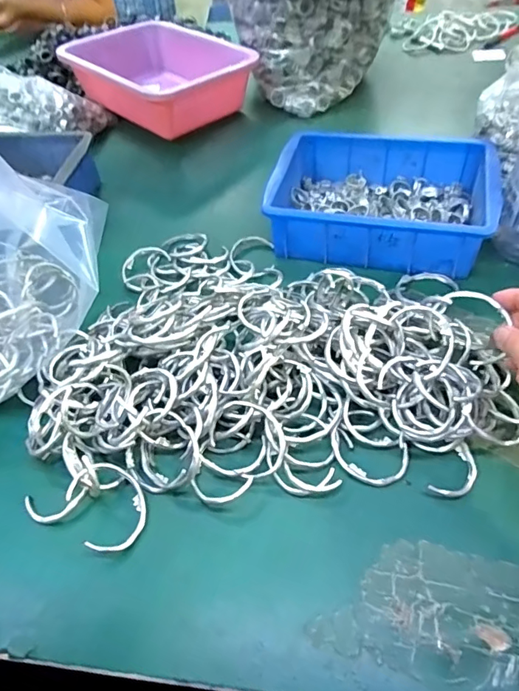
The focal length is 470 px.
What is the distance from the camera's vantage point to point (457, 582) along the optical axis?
1.080ft

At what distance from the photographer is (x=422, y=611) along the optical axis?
32.0cm

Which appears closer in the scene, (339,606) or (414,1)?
(339,606)

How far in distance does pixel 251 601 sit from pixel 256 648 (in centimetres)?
2.9

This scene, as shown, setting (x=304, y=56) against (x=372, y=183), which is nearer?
(x=372, y=183)

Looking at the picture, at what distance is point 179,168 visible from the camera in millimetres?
724

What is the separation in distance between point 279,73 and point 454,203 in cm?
39.2

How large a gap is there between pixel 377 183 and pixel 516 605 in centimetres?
49.1

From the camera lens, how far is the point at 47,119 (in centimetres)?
70.2

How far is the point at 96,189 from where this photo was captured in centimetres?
68.3

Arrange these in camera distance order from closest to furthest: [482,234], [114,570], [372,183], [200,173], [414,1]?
[114,570], [482,234], [372,183], [200,173], [414,1]

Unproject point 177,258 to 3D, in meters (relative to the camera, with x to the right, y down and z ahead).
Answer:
(-0.097, -0.102, 0.555)

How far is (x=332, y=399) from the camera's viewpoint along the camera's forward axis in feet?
1.353

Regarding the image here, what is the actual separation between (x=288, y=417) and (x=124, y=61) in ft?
2.603

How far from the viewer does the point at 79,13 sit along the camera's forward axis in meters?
1.122

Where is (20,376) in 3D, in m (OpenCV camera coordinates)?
(-0.216, 0.028, 0.424)

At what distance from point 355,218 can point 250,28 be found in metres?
0.466

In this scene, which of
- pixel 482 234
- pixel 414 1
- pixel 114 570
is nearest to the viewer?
pixel 114 570

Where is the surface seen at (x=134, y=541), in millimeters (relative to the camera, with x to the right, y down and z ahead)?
(-98, 153, 366)

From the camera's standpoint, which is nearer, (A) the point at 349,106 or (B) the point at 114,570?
(B) the point at 114,570

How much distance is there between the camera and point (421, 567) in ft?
1.107

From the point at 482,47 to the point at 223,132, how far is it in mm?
512

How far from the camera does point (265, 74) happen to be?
0.782m
